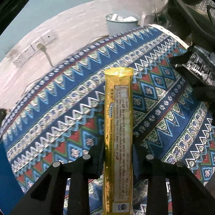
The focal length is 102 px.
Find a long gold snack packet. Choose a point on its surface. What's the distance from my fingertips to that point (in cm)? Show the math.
Where the fingertips would meet: at (117, 137), depth ≈ 13.1 cm
Long gold snack packet: at (118, 125), depth ≈ 10.5 cm
Forward = object depth - fingertip depth = 10.5 - 13.1 = -2.6 cm
Right of the fingertips ≈ 0.2 cm
Down from the fingertips ≈ -2.0 cm
Straight-line distance = sqrt(forward^2 + right^2 + down^2) = sqrt((-2.6)^2 + 0.2^2 + (-2.0)^2) = 3.3 cm
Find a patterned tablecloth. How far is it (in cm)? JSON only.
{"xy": [59, 105], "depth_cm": 17.6}
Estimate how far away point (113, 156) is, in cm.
9.4
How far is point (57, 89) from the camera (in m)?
0.180
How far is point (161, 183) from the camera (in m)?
0.047
